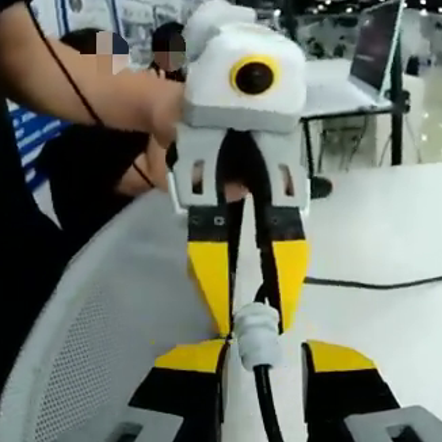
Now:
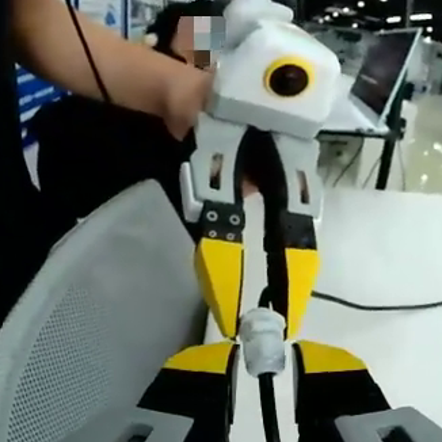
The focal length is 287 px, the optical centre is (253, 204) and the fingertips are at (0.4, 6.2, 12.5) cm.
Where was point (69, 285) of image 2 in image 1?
[85, 300]
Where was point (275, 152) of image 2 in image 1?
[257, 150]
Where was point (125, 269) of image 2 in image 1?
[138, 277]
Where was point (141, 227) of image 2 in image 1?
[148, 236]
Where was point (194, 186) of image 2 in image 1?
[178, 194]
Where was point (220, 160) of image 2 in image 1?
[201, 166]
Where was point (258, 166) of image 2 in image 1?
[240, 166]
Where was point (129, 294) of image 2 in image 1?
[145, 303]
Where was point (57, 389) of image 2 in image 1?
[83, 399]
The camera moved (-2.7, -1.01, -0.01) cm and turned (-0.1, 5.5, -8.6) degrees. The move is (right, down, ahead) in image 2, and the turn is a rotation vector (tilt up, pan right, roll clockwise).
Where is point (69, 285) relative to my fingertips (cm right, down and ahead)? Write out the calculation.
In image 1: (85, 300)
Lens distortion: noticeable, but triangulation still works here
Without the rotation = (85, 300) rotated by (0.1, -5.5, 8.6) degrees = (32, 276)
Parallax in x = 32 - 69 = -37 px
Pixels from centre = 32 - 253 = -221 px
Depth = (focal length · move right - pixels from centre · move ahead) / parallax = (287 · (-2.7) - (-221) · (-0.01)) / (-37) = (-774.9 - 2.21) / (-37) = -777.11 / (-37) = 21.0 cm
Right of the camera ≈ -16.4 cm
Down from the camera ≈ 7.2 cm
Offset = (right, down, depth) - fingertips = (-16.4, 7.2, 21.0) - (0.4, 6.2, 12.5) = (-16.8, 1.0, 8.5) cm
Between the fingers? no
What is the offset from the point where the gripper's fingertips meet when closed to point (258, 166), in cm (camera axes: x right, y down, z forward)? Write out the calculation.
In image 1: (240, 166)
Lens distortion: small
Without the rotation = (240, 166) rotated by (0.1, -5.5, 8.6) degrees = (218, 162)
Parallax in x = 218 - 258 = -40 px
Pixels from centre = 218 - 253 = -35 px
Depth = (focal length · move right - pixels from centre · move ahead) / parallax = (287 · (-2.7) - (-35) · (-0.01)) / (-40) = (-774.9 - 0.35) / (-40) = -775.25 / (-40) = 19.4 cm
Right of the camera = (x - centre x) · depth / focal length = (258 - 253) · 19.4 / 287 = 0.3 cm
Down from the camera = (y - centre y) · depth / focal length = (166 - 204) · 19.4 / 287 = -2.6 cm
Offset = (right, down, depth) - fingertips = (0.3, -2.6, 19.4) - (0.4, 6.2, 12.5) = (-0.1, -8.8, 6.9) cm
Between the fingers? no
